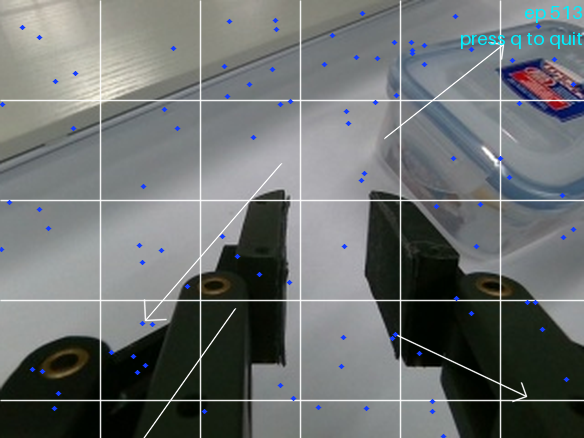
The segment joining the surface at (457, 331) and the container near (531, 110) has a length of 12 centimeters.
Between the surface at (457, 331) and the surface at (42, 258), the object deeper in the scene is the surface at (42, 258).
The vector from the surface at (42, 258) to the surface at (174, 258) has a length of 5 centimeters.
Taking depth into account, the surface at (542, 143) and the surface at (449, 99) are 4 centimeters apart.
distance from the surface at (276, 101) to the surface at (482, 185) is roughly 13 centimeters
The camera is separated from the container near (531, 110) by 15 centimeters.
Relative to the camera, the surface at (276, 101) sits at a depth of 23 centimeters.
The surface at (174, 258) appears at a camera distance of 16 centimeters.
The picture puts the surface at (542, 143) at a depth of 14 centimeters.
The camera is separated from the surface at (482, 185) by 14 centimeters.
